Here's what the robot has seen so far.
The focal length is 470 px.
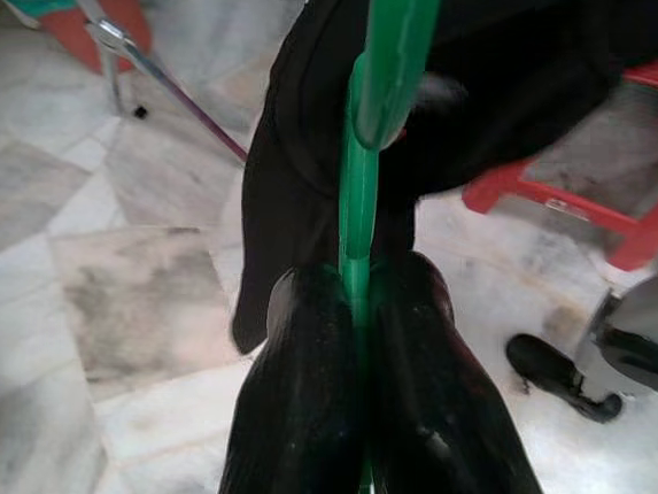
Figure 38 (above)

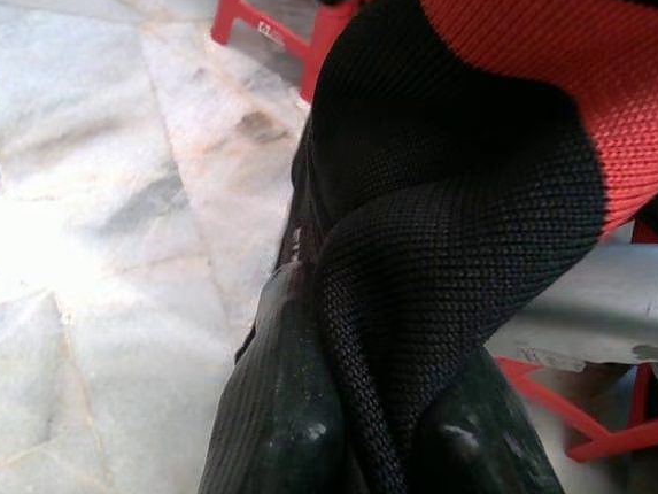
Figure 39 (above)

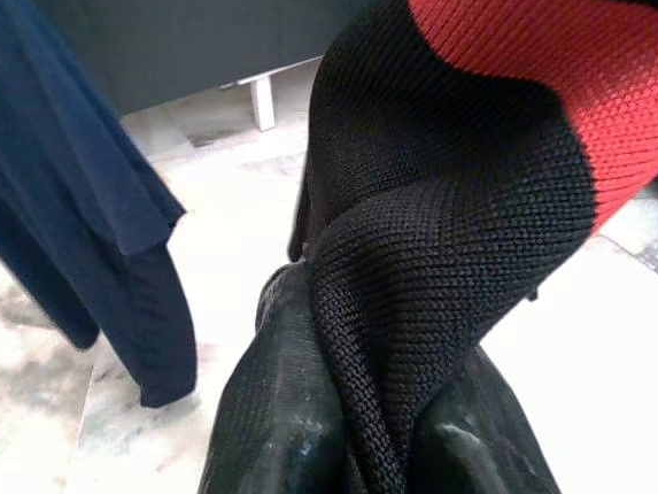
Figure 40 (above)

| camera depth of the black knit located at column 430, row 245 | 58 millimeters |
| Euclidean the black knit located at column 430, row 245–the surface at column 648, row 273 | 1160 millimeters |
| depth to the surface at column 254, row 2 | 901 millimeters |
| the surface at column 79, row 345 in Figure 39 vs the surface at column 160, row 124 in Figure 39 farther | the surface at column 160, row 124 in Figure 39 |
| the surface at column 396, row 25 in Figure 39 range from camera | 66 millimeters |
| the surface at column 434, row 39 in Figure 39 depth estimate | 63 millimeters |
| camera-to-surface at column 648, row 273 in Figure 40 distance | 1002 millimeters |
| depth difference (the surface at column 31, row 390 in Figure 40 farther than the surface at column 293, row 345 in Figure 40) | 738 millimeters |
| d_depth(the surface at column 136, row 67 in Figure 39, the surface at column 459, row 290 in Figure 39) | 992 millimeters |
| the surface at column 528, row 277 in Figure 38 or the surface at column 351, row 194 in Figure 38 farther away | the surface at column 528, row 277 in Figure 38 |
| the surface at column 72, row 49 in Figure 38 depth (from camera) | 1031 millimeters |
